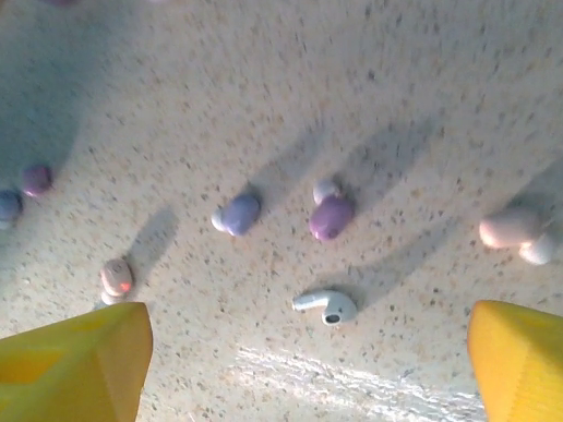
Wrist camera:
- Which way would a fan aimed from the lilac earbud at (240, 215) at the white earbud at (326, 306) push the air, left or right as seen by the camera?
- Right.
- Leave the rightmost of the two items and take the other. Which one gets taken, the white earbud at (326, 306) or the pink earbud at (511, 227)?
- The white earbud.
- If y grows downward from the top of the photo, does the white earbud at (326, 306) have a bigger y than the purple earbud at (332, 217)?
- Yes.
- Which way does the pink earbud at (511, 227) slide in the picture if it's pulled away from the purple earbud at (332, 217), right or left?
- Right.
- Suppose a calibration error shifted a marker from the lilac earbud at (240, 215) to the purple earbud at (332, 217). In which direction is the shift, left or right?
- Right.
